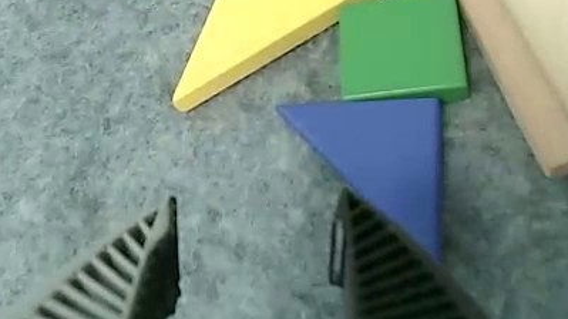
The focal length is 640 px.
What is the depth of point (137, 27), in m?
0.223
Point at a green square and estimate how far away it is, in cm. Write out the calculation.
Pixel: (402, 50)
Edges: (340, 58), (461, 43)
Apparent size = √((461 - 340)² + (58 - 43)²) = 122 px
Physical size ≈ 3.3 cm
Distance = focal length × physical size / apparent size = 640 × 3.3 / 122 = 17.3 cm
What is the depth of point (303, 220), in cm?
17.3
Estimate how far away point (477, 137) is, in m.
0.167
